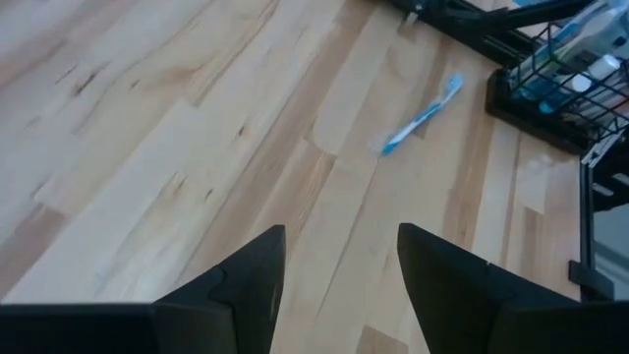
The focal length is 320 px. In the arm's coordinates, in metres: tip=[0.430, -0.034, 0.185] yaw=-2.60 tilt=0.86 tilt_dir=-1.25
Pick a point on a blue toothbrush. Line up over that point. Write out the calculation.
Blue toothbrush: at (423, 116)
Spot straight below the gripper: (273, 303)
Offset right in the picture ≈ 0.172 m
Offset up in the picture ≈ 0.224 m
Picture right, in the arm's axes = (cos(yaw), sin(yaw)) = (cos(-2.60), sin(-2.60)) = (-0.857, -0.516)
Picture up, in the arm's axes = (-sin(yaw), cos(yaw)) = (0.516, -0.857)
Move = offset right × picture right + offset up × picture up = 0.172 × (-0.857, -0.516) + 0.224 × (0.516, -0.857) = (-0.032, -0.281) m
New position = tip + move = (0.430, -0.034) + (-0.032, -0.281) = (0.398, -0.315) m
Length of the move = √((-0.032)² + (-0.281)²) = 0.283 m
Lined up to begin with (within 0.02 m)? 0.283 ≥ 0.02, so no
